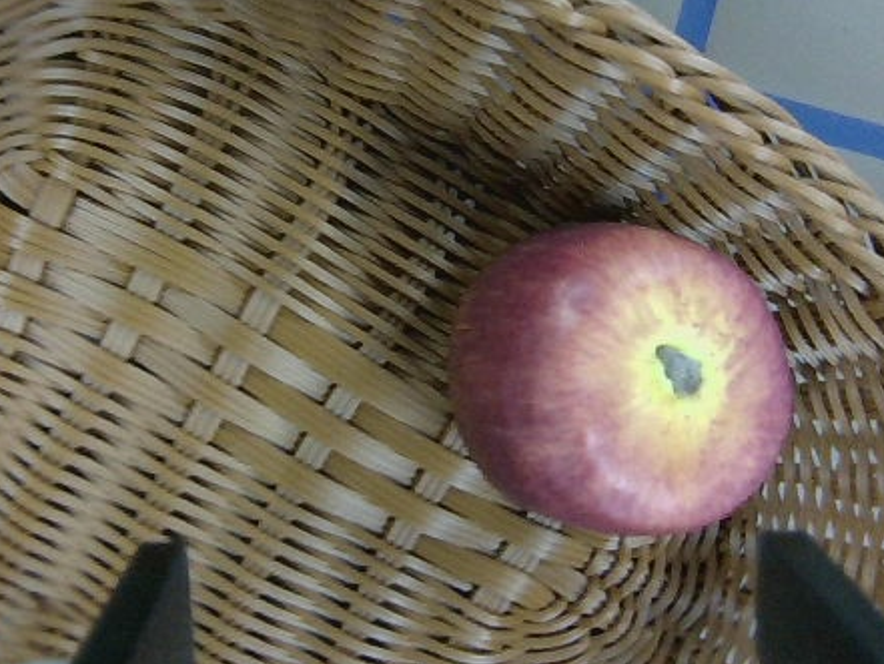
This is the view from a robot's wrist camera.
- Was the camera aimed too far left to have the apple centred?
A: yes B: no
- A
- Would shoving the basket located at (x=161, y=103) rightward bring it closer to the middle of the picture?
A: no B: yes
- B
